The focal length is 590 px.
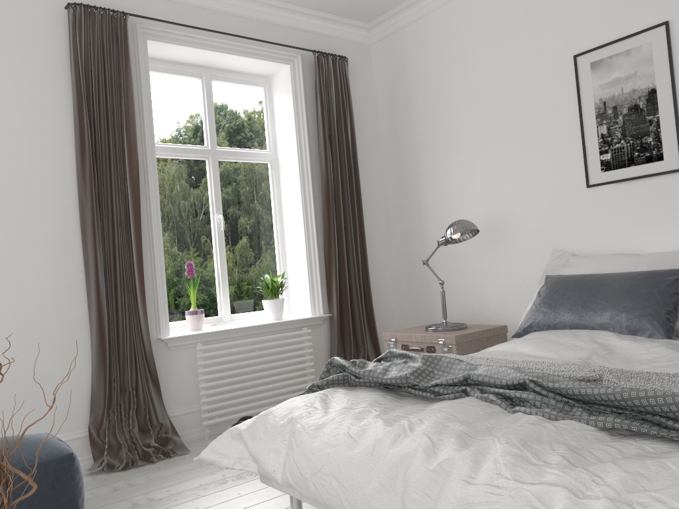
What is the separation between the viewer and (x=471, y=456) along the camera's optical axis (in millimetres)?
1475

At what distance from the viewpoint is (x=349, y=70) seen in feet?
15.9

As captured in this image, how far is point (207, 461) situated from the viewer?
2.25m

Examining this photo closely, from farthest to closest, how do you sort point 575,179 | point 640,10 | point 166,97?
point 166,97
point 575,179
point 640,10

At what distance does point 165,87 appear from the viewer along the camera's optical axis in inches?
166

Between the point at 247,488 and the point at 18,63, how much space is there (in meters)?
2.64

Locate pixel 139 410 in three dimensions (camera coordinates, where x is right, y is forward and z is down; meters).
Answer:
(-1.19, 3.49, 0.93)

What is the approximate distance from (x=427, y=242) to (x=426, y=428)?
3.01 metres

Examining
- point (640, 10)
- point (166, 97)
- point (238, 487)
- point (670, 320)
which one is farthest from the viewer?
point (166, 97)

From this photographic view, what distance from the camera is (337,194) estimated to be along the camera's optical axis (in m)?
4.51

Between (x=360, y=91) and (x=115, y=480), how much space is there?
11.2ft

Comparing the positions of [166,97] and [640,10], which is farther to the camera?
[166,97]

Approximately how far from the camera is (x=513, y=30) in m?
3.90

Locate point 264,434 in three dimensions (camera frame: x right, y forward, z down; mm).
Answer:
(-271, 2140, 655)

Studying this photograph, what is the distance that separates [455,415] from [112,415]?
2396mm

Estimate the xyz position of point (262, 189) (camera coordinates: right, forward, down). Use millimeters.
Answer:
(-612, 4659, -517)

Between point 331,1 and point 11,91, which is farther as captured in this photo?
point 331,1

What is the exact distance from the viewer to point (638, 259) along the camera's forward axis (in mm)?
3086

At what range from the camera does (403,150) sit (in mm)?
4770

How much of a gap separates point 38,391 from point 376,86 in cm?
342

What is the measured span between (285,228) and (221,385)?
4.47 ft

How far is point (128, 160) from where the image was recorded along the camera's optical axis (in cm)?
358

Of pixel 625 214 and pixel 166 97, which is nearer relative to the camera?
pixel 625 214
